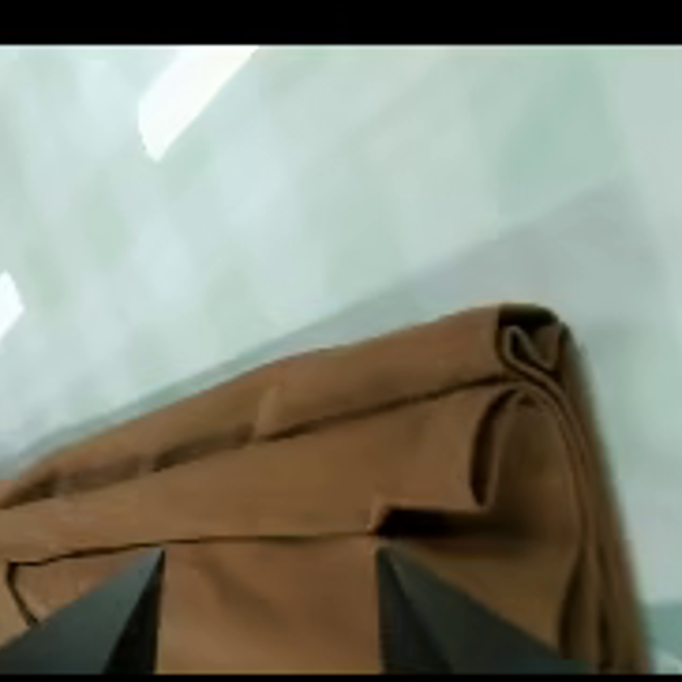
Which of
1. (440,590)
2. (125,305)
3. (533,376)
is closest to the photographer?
(440,590)

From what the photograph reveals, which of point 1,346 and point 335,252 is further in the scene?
point 1,346

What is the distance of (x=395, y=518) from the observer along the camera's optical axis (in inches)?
11.29

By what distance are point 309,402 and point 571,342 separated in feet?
0.315

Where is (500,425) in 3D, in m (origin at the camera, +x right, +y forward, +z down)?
(0.048, 0.266, 0.026)

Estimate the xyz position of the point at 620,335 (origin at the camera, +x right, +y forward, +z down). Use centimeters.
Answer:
(8.2, 26.4, -0.1)

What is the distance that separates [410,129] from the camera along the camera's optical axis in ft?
1.001

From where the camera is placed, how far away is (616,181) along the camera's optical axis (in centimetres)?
25.7

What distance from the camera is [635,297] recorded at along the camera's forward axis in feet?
0.849

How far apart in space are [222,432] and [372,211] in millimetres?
110

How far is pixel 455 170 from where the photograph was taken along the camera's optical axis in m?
0.293

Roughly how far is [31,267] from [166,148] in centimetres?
17.1

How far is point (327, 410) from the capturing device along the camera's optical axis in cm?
31.3

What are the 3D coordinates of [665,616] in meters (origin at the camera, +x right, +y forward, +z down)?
(0.099, 0.268, 0.085)

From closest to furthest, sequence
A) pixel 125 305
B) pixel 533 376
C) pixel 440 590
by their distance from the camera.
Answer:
pixel 440 590
pixel 533 376
pixel 125 305

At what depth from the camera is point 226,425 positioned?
0.355m

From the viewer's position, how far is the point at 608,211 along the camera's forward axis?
0.853 feet

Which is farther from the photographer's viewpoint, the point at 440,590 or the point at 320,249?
the point at 320,249

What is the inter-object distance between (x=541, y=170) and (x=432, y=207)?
4.2cm

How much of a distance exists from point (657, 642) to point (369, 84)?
0.209 m

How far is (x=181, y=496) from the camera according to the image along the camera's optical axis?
0.348m

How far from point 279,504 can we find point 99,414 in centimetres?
21.8
